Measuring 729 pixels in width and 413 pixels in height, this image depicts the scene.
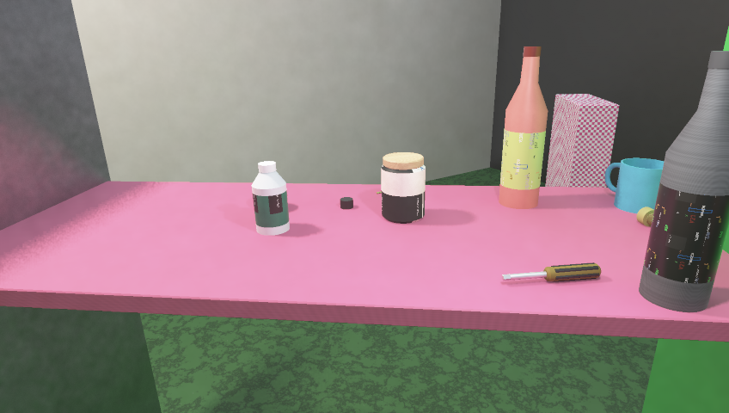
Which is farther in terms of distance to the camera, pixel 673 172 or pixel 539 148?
pixel 539 148

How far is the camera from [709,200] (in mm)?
520

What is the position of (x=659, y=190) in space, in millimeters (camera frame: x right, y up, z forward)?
(358, 19, 566)

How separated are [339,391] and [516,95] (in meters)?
1.24

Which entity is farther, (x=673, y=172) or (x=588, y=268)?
(x=588, y=268)

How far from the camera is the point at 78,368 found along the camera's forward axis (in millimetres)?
1087

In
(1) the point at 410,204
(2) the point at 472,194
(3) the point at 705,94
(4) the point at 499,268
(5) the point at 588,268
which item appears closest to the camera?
(3) the point at 705,94

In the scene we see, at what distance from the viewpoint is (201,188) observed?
1094 mm

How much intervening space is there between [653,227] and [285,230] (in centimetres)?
56.2

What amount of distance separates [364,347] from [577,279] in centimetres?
138.2

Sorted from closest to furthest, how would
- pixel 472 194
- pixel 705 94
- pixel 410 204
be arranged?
1. pixel 705 94
2. pixel 410 204
3. pixel 472 194

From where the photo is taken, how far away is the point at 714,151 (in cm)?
50.8

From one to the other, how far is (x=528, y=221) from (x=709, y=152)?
1.195 feet

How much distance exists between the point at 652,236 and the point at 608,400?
1.29m

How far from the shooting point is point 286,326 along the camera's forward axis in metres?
2.06

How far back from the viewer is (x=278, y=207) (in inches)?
31.96

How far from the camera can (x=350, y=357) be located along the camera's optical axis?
1.85 meters

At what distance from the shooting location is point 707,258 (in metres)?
0.54

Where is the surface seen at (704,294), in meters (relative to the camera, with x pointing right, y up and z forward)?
(0.410, -0.106, 0.562)

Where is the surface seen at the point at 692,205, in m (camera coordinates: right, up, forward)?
(0.372, 0.001, 0.529)

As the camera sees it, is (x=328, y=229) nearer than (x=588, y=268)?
No

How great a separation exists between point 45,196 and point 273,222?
1.775 feet

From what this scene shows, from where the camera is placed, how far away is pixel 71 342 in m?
1.06
